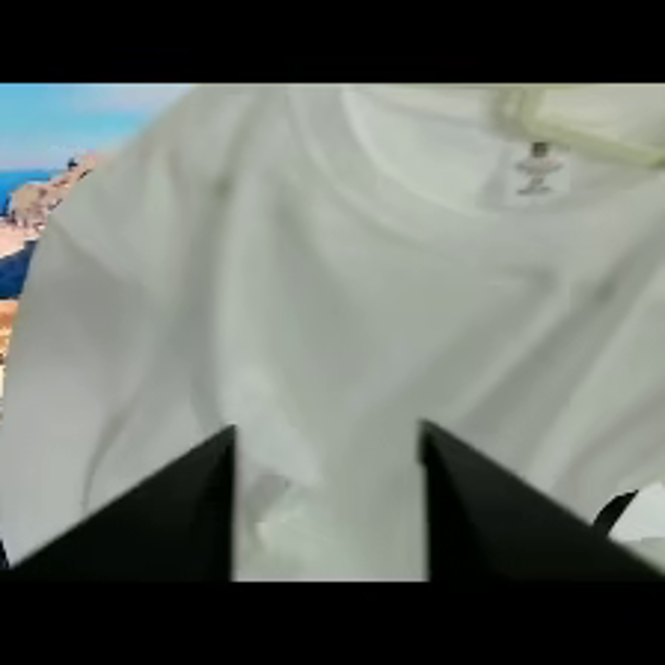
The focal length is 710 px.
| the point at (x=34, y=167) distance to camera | 61.6cm |
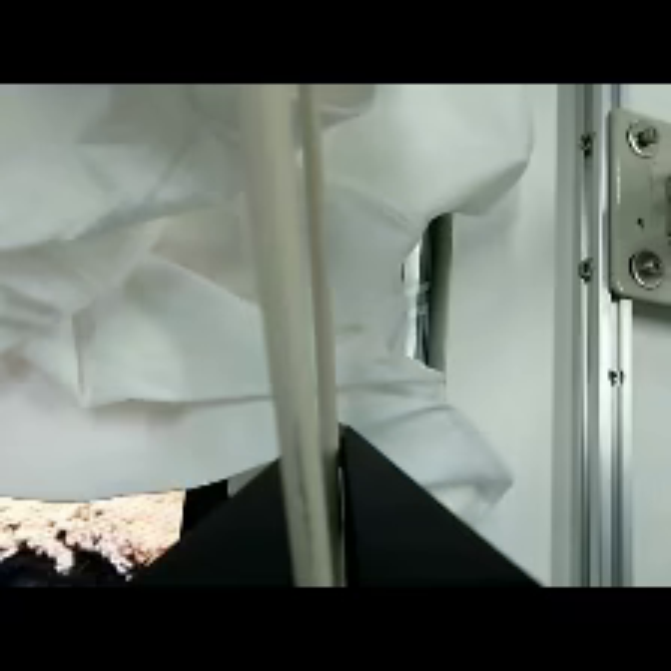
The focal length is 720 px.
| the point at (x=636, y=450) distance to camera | 34.4cm |
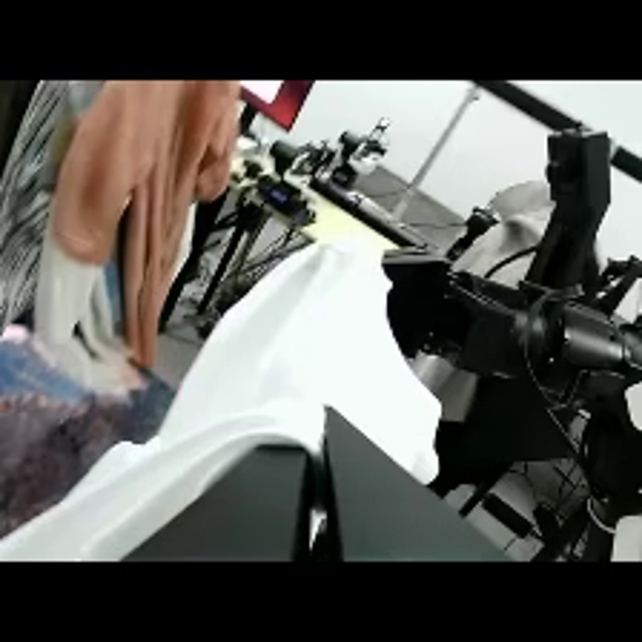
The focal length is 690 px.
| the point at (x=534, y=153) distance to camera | 279.6cm |
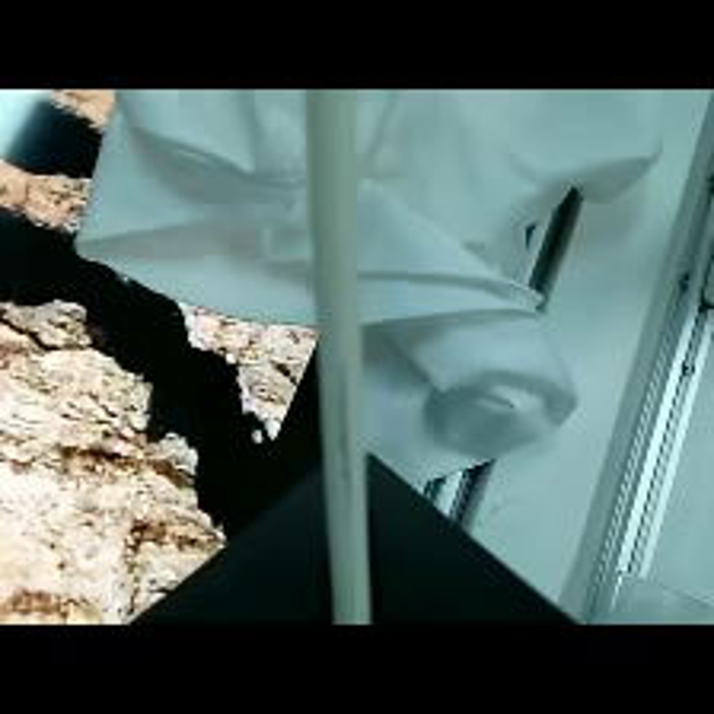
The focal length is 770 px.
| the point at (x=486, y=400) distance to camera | 36.0cm |
